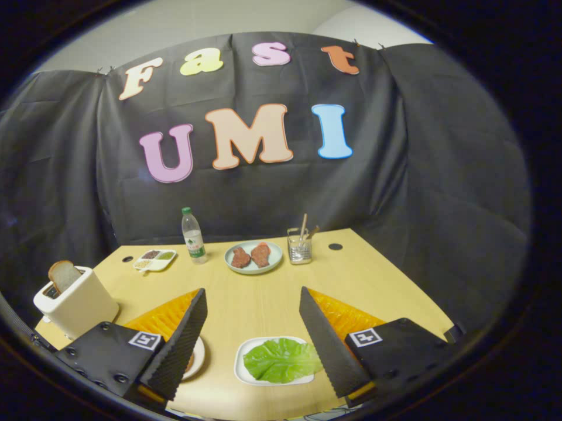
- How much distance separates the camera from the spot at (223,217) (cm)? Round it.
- 94 cm.
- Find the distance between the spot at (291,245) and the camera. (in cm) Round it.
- 69 cm.
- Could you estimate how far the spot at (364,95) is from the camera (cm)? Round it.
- 79 cm.
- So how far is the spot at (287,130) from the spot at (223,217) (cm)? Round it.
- 59 cm.
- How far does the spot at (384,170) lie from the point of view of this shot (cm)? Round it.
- 90 cm.
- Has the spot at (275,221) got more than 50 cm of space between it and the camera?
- Yes.
